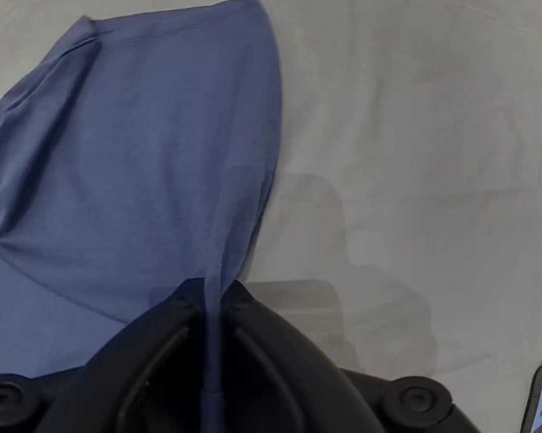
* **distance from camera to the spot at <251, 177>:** 17 cm
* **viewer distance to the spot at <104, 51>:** 19 cm
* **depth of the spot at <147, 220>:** 17 cm
